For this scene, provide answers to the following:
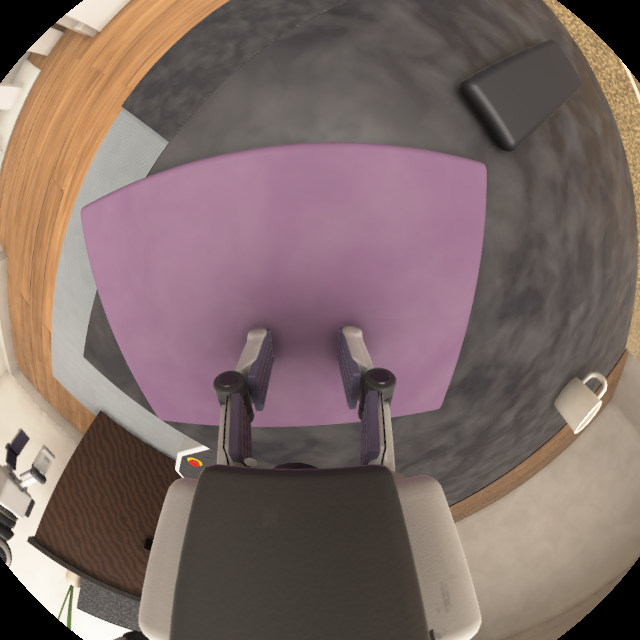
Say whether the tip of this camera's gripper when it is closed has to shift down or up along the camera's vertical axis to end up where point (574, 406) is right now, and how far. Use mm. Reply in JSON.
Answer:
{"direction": "down", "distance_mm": 117}

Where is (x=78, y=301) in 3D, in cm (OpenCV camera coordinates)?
(-87.9, -6.7, 55.5)

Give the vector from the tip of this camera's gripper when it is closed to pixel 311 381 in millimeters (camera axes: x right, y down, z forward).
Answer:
(3, 21, 27)

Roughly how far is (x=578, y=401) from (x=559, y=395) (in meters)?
0.04

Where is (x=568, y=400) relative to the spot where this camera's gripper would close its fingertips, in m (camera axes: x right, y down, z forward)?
(0.416, 0.111, 0.090)

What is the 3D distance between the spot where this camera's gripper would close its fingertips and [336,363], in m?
0.03

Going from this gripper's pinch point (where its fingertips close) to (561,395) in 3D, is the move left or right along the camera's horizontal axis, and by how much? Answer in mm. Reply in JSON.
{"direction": "right", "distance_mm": 415}

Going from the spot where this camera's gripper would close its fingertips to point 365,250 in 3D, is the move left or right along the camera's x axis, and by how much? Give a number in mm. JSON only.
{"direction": "right", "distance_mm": 33}

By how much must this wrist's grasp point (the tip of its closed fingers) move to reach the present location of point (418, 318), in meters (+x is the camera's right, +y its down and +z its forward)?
(0.071, -0.023, 0.008)

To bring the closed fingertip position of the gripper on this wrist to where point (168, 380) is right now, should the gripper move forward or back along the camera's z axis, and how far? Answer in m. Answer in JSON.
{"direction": "forward", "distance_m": 0.024}

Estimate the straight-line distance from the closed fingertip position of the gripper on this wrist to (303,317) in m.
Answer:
0.02

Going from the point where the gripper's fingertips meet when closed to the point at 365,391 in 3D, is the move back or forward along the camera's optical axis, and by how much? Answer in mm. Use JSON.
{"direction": "back", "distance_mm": 35}

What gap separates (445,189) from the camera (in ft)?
0.35

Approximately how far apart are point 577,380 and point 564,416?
0.07 m

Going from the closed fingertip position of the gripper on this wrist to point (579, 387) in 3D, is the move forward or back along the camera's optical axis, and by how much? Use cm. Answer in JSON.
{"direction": "forward", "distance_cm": 8.1}

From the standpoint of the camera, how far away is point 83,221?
0.316ft

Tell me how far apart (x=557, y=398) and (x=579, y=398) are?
4.6cm

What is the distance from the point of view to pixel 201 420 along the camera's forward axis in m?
0.18

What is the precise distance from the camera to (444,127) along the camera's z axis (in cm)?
10.4

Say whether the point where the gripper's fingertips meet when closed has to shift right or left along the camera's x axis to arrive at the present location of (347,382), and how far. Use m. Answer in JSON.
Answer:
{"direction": "right", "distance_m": 0.022}
